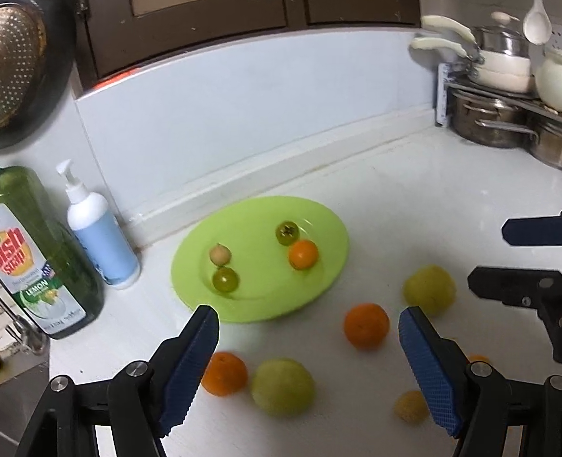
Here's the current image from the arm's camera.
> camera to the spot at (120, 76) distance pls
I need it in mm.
About 334 millimetres.
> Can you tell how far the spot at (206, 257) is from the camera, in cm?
It's roughly 37.4 centimetres from the lens.
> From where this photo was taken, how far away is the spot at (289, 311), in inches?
The spot at (289, 311) sits about 10.8 inches away.
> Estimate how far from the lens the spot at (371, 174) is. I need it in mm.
Roughly 490 millimetres from the viewpoint.
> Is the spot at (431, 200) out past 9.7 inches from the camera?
Yes
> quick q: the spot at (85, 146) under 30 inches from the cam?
Yes
